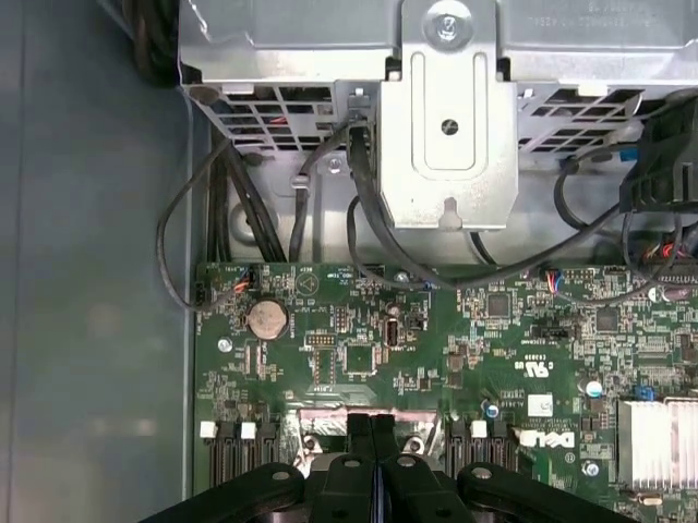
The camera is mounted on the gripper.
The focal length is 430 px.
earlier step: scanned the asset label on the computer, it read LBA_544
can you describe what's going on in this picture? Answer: a black gripper is reaching in over the inside of an open computer. there's a green dell circuit board with a coin cell battery and a silver heatsink, and dark cables run across it below a metal frame. a plain grey surface is on the left.
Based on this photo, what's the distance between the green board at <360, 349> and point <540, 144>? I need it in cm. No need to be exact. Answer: 14 centimetres or so.
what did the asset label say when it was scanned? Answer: the asset label read LBA_544.
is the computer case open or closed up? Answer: it's open, with the parts inside showing.
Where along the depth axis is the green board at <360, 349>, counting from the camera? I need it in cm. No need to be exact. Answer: I'd estimate 23 centimetres.
